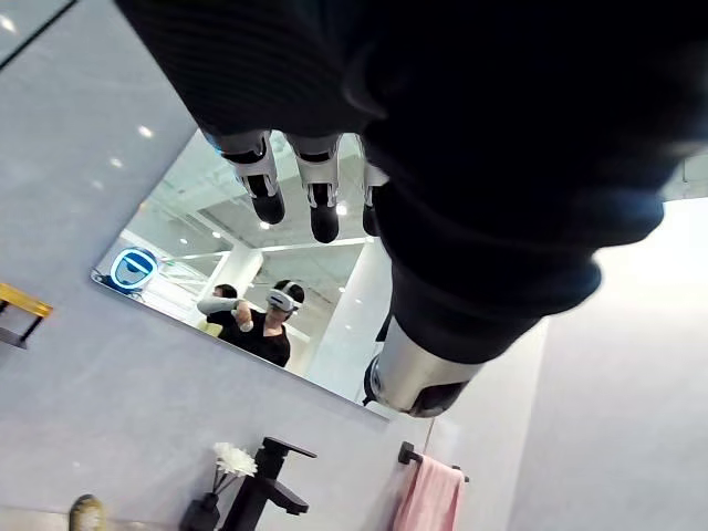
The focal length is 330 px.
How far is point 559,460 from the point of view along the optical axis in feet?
4.560

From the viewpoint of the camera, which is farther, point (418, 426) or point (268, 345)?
point (418, 426)

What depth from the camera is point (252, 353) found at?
0.736m

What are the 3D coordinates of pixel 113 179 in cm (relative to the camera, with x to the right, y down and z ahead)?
(-43.5, -17.2, 58.1)

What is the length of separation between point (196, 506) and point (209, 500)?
0.082ft

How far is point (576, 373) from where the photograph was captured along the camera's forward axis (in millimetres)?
1484

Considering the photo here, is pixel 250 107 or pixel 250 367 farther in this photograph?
pixel 250 367

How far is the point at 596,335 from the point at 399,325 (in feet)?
5.771

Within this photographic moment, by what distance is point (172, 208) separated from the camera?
671mm

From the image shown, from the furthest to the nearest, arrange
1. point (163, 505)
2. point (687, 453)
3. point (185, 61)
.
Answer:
point (687, 453), point (163, 505), point (185, 61)

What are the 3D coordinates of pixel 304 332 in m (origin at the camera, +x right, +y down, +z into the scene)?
(-0.151, 0.143, 0.868)

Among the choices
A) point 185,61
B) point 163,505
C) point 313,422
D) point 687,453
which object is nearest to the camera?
point 185,61

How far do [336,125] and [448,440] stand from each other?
1.448 meters

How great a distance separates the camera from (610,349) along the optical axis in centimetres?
143.9

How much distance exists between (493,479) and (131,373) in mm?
1435

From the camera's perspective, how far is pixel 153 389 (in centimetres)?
60.2

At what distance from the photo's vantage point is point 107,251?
0.576m

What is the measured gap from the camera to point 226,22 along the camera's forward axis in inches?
2.38

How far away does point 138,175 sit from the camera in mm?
612

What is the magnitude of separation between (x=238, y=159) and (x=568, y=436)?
1.721 meters

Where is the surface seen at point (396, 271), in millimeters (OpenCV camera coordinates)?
(8, -1, 74)

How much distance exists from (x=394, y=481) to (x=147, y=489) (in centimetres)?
72.3

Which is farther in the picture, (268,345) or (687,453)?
(687,453)
